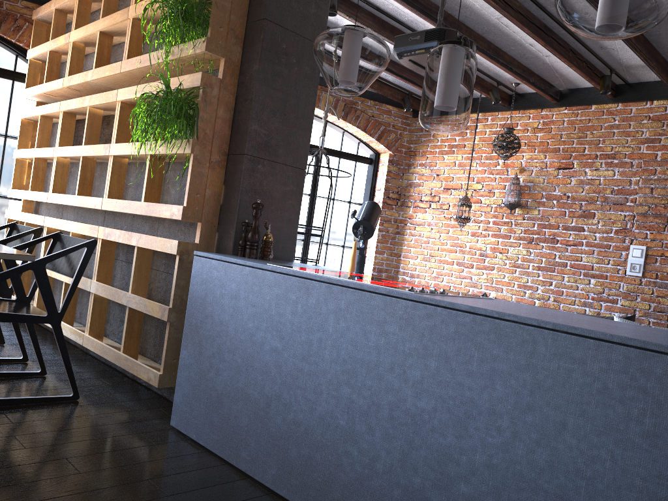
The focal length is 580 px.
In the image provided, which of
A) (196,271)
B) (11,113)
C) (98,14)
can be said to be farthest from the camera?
(11,113)

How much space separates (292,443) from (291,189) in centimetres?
141

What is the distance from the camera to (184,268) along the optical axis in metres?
2.85

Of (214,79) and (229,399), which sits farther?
(214,79)

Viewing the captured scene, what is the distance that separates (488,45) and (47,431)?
13.1 ft

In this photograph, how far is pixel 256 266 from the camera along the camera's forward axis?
2.37 m

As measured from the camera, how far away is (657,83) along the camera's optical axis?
4.87m

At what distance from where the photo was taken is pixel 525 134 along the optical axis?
573 cm

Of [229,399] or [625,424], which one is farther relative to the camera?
[229,399]

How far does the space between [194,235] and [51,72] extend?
2.38 metres

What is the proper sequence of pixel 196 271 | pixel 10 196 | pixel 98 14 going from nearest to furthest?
pixel 196 271
pixel 98 14
pixel 10 196

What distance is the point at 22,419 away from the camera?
2.56 metres

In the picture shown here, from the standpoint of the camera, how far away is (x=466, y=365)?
5.39 ft

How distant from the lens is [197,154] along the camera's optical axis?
9.30 ft

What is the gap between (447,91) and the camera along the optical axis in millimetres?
2163

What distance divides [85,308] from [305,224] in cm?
298

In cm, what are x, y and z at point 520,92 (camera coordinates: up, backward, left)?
(160, -572, -184)

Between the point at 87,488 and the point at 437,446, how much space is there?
123 centimetres

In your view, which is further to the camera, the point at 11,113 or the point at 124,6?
the point at 11,113

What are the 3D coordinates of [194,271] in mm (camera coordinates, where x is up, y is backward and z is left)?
(-81, -2690, 648)

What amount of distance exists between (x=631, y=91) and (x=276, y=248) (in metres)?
3.76

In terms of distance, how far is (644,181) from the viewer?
4914mm

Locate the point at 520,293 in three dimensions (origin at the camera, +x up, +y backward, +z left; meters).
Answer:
(-0.38, -5.61, -1.81)
